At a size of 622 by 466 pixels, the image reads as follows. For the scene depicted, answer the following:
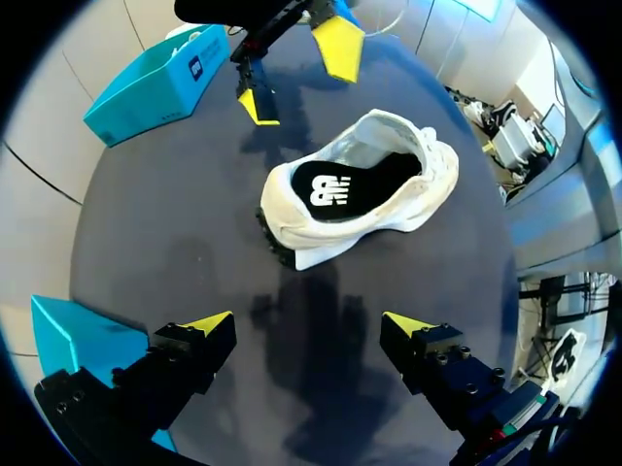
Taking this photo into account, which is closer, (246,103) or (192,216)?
(246,103)

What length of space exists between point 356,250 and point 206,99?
17.18 inches

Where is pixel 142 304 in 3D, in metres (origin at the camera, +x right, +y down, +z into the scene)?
(-0.248, 0.099, 0.218)

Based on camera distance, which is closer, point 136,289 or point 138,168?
point 136,289

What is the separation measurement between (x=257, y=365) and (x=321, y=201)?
0.20 meters

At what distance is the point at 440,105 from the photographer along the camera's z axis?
34.7cm

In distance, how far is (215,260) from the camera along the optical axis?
9.46 inches

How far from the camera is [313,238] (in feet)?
0.56

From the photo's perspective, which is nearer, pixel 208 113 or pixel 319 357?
pixel 319 357

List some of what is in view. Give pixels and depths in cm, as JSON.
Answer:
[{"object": "flat black insole", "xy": [348, 184], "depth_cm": 20.4}]

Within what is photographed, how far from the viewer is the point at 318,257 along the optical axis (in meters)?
0.23

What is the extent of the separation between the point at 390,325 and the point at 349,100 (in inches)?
15.46

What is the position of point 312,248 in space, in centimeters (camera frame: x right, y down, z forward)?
(0.3, 1.0, 19.9)

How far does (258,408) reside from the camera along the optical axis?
188 mm

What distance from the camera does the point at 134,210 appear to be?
0.26 metres

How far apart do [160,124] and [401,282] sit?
543 millimetres

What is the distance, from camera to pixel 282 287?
233 millimetres

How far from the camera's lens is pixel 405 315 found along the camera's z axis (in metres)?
0.22
